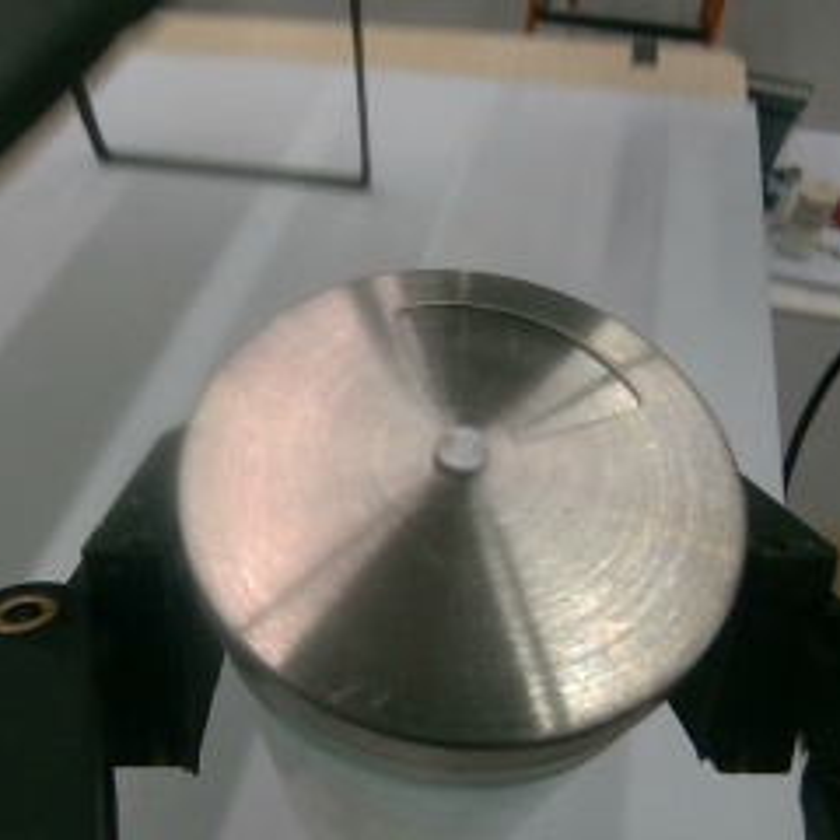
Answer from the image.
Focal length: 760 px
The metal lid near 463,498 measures 5 centimeters across.
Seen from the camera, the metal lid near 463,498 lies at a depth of 7 centimeters.
